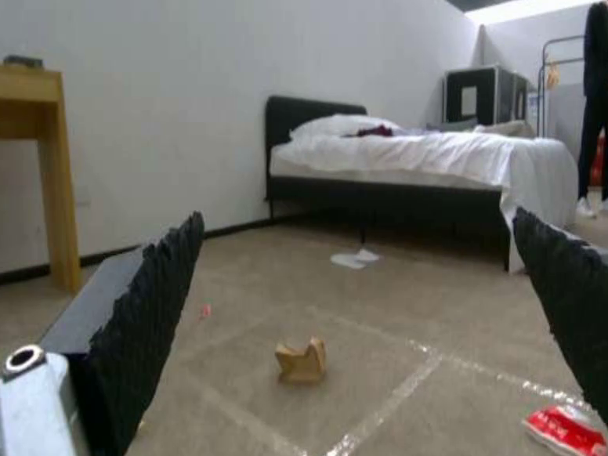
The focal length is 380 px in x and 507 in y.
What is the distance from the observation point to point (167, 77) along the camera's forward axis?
263.0 cm

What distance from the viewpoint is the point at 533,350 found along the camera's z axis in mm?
1217

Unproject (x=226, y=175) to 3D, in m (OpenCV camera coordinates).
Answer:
(-0.589, -0.305, 3.001)

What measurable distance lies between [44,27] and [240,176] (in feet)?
4.59

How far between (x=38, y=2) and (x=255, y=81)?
1.44m

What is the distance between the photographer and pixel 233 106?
3019 mm

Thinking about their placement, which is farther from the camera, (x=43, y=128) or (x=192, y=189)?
(x=192, y=189)

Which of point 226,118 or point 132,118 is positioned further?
point 226,118

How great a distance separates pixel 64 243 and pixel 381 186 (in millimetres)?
1785

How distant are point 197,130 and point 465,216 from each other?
6.166 feet

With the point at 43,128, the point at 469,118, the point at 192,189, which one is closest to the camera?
the point at 43,128

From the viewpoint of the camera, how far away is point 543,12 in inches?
224.98

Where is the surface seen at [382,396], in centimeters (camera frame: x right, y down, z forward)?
(21.9, 35.0, 104.2)

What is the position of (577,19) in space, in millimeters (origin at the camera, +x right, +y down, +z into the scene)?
(4037, -2310, 5339)

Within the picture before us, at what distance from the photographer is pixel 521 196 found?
189.2 centimetres

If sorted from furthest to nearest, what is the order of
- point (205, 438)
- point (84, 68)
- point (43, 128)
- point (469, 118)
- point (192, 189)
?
1. point (469, 118)
2. point (192, 189)
3. point (84, 68)
4. point (43, 128)
5. point (205, 438)

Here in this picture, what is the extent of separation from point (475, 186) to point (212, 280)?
1477 millimetres

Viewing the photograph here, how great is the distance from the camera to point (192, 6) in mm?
2723

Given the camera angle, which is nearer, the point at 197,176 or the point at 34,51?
the point at 34,51

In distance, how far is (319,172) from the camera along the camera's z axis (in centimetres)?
286.2

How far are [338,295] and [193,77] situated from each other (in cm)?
172.3

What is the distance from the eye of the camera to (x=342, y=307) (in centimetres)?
164.1

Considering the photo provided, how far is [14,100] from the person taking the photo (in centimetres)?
173.3
